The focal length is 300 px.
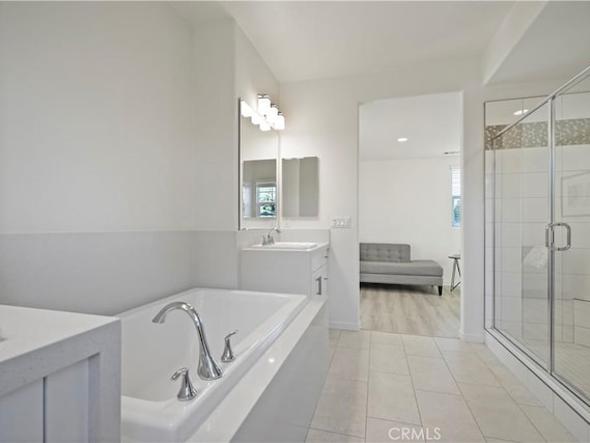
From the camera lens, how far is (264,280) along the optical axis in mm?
2330

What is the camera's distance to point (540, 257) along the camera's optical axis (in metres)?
2.21

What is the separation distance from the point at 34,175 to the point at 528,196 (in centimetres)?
313

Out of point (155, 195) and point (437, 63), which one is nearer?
point (155, 195)

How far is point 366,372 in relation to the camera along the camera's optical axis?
2.14 metres

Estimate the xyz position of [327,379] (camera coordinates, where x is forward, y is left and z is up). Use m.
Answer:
(2.05, -0.22, -1.09)

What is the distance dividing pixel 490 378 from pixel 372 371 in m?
0.81

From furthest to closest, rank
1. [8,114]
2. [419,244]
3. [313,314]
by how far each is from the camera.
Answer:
[419,244] > [313,314] > [8,114]

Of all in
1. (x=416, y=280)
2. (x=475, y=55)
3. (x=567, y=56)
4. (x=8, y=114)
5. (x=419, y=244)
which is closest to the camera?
(x=8, y=114)

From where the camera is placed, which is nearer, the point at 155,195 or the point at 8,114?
the point at 8,114

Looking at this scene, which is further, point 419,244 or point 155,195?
point 419,244

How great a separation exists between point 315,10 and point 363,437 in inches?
106

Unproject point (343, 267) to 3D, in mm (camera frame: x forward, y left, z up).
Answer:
(3042, -497, -467)

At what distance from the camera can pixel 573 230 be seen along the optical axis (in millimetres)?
1934

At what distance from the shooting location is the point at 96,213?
1525 mm

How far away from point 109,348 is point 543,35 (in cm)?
284

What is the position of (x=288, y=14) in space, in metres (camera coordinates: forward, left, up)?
(2.19, 0.05, 1.53)

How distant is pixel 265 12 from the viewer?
7.13ft

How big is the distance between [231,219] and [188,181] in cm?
46

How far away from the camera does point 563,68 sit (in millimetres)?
2371

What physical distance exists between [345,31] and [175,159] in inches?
66.2

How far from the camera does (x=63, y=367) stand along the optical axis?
1.53 feet

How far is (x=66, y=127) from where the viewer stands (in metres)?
1.37
